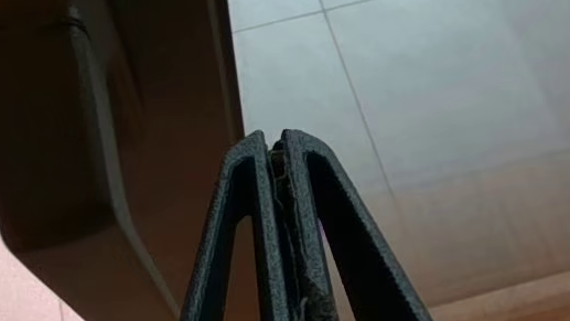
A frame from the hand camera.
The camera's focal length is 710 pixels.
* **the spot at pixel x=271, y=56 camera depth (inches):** 51.3
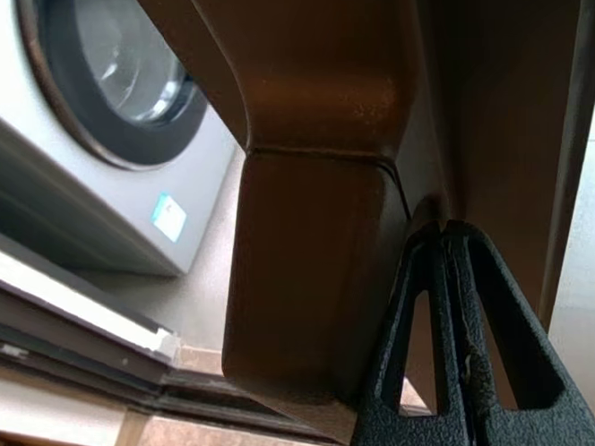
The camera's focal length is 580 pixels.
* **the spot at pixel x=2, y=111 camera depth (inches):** 35.2
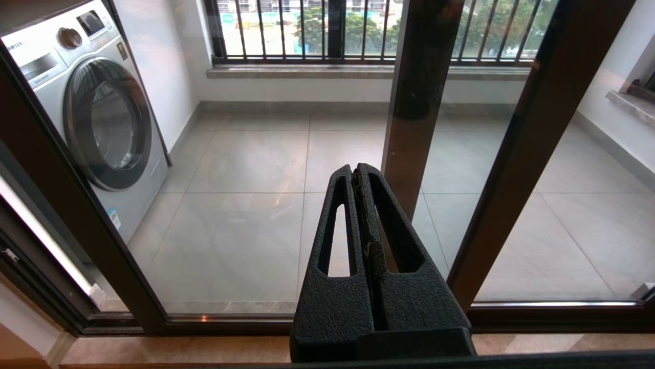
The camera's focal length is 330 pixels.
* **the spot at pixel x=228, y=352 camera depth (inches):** 44.0
